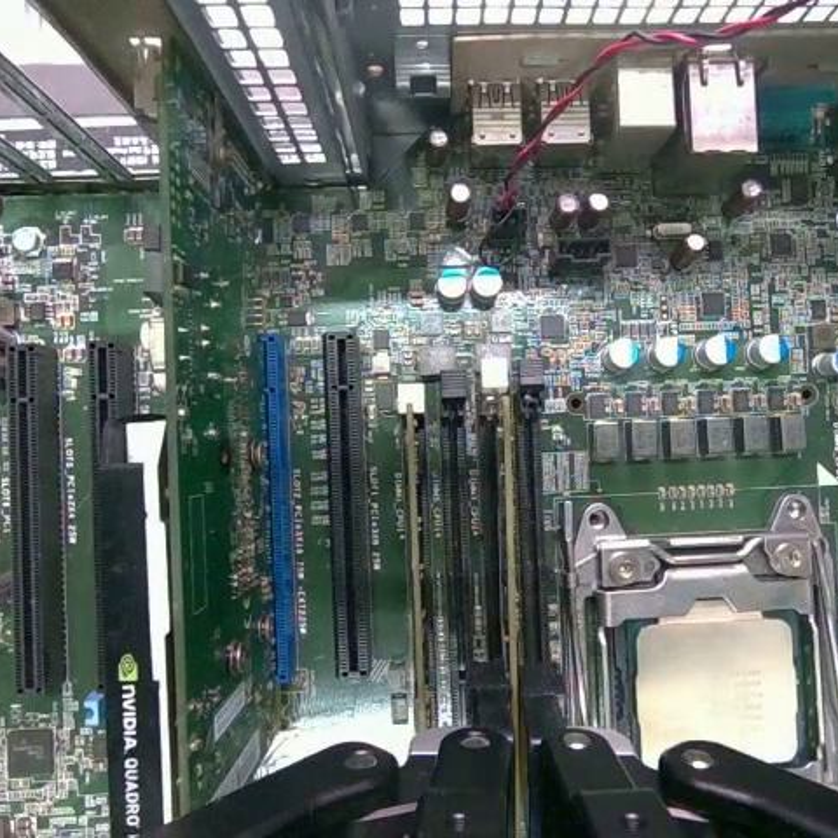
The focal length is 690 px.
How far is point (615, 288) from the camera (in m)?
0.192
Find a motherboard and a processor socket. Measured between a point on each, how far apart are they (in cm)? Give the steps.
Motherboard: pixel (226, 261), depth ~ 14.7 cm
Processor socket: pixel (709, 666), depth ~ 18.3 cm
Offset across the image ~ 15.2 cm
Depth offset = 18.3 - 14.7 = 3.6 cm
Total distance = sqrt(offset across the image**2 + depth offset**2) = sqrt(15.2**2 + 3.6**2) = 15.6 cm
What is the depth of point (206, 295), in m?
0.134
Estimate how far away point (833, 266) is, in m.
0.196
